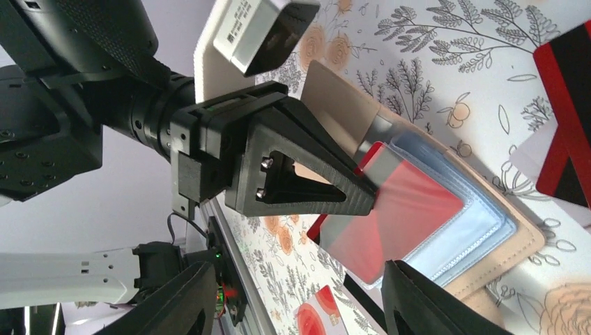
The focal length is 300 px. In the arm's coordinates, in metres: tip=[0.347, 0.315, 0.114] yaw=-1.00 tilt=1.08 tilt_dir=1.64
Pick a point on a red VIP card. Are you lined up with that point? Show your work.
Red VIP card: pixel (374, 239)
Going straight down, the gripper lands at: (477, 238)
Gap right in the picture: about -0.049 m
Gap up in the picture: about -0.008 m
Picture right, in the arm's axes = (cos(yaw), sin(yaw)) = (cos(-1.00), sin(-1.00)) = (0.540, -0.841)
Picture up, in the arm's axes = (-sin(yaw), cos(yaw)) = (0.841, 0.540)
Move = gap right * picture right + gap up * picture up = -0.049 * (0.540, -0.841) + (-0.008) * (0.841, 0.540) = (-0.033, 0.037) m
Target = tip + move = (0.347, 0.315) + (-0.033, 0.037) = (0.314, 0.352) m
Length of the move = sqrt((-0.033)^2 + 0.037^2) = 0.050 m
Lined up (within 0.02 m)? 0.050 >= 0.02, so no
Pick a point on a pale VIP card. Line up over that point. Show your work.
Pale VIP card: pixel (318, 320)
Going straight down, the gripper lands at: (477, 238)
Gap right in the picture: about -0.152 m
Gap up in the picture: about -0.108 m
Picture right, in the arm's axes = (cos(yaw), sin(yaw)) = (cos(-1.00), sin(-1.00)) = (0.540, -0.841)
Picture up, in the arm's axes = (-sin(yaw), cos(yaw)) = (0.841, 0.540)
Move = gap right * picture right + gap up * picture up = -0.152 * (0.540, -0.841) + (-0.108) * (0.841, 0.540) = (-0.173, 0.070) m
Target = tip + move = (0.347, 0.315) + (-0.173, 0.070) = (0.174, 0.385) m
Length of the move = sqrt((-0.173)^2 + 0.070^2) = 0.187 m
Already lined up (within 0.02 m)? 0.187 >= 0.02, so no
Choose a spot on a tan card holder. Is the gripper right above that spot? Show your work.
Tan card holder: pixel (346, 109)
Going straight down, the gripper lands at: (477, 238)
Gap right in the picture: about -0.060 m
Gap up in the picture: about 0.069 m
Picture right, in the arm's axes = (cos(yaw), sin(yaw)) = (cos(-1.00), sin(-1.00)) = (0.540, -0.841)
Picture up, in the arm's axes = (-sin(yaw), cos(yaw)) = (0.841, 0.540)
Move = gap right * picture right + gap up * picture up = -0.060 * (0.540, -0.841) + 0.069 * (0.841, 0.540) = (0.026, 0.088) m
Target = tip + move = (0.347, 0.315) + (0.026, 0.088) = (0.373, 0.403) m
Length of the move = sqrt(0.026^2 + 0.088^2) = 0.092 m
Lined up (within 0.02 m)? 0.092 >= 0.02, so no
